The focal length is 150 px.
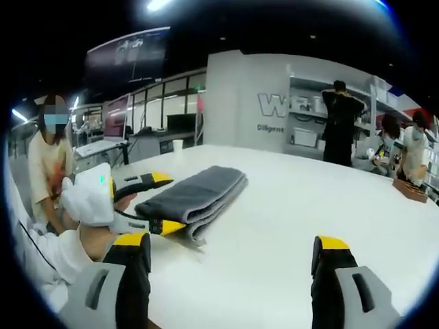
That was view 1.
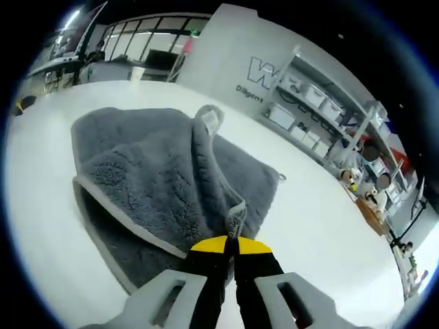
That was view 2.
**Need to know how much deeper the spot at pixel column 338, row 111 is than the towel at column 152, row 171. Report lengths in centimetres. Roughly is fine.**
Roughly 135 cm farther from the camera.

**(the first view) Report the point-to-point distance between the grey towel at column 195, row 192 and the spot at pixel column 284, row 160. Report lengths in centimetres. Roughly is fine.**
It's about 71 cm.

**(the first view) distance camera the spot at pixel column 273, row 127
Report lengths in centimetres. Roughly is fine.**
257 cm.

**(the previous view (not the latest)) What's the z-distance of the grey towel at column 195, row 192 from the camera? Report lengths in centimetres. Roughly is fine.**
36 cm.

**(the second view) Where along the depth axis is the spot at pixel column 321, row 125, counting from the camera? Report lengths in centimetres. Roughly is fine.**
217 cm.

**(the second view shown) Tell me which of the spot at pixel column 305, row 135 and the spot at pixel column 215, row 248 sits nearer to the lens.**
The spot at pixel column 215, row 248 is closer.

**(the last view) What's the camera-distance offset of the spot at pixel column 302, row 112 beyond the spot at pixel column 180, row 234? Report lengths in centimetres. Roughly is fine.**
About 206 cm further away.

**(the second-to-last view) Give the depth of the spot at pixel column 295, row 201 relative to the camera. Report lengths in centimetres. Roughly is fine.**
Roughly 40 cm from the viewpoint.

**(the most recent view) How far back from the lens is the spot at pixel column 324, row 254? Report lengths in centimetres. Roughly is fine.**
Estimated at 19 cm.

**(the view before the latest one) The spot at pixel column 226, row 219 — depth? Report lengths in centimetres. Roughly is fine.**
The spot at pixel column 226, row 219 sits about 32 cm away.

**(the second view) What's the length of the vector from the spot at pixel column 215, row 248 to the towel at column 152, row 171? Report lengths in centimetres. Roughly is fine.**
roughly 11 cm

